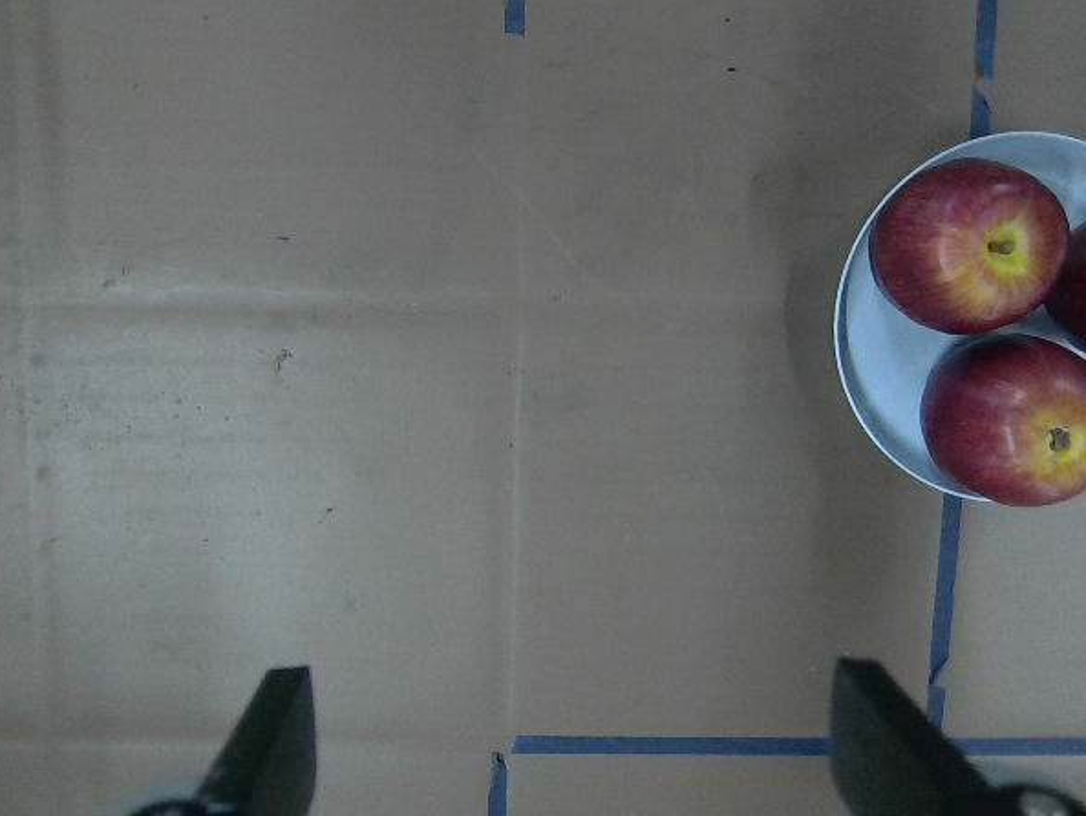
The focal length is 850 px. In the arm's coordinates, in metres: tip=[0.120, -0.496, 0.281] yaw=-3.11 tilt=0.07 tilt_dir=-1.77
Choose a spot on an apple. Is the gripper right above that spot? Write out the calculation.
Apple: pixel (969, 240)
Spot straight below the gripper: (521, 463)
Gap right in the picture ~ 0.189 m
Gap up in the picture ~ 0.102 m
Picture right, in the arm's axes = (cos(yaw), sin(yaw)) = (cos(-3.11), sin(-3.11)) = (-1.000, -0.032)
Picture up, in the arm's axes = (-sin(yaw), cos(yaw)) = (0.032, -1.000)
Move = gap right * picture right + gap up * picture up = 0.189 * (-1.000, -0.032) + 0.102 * (0.032, -1.000) = (-0.186, -0.108) m
Goal = tip + move = (0.120, -0.496) + (-0.186, -0.108) = (-0.066, -0.604) m
Length of the move = sqrt((-0.186)**2 + (-0.108)**2) = 0.215 m
Lined up (within 0.02 m)? 0.215 >= 0.02, so no
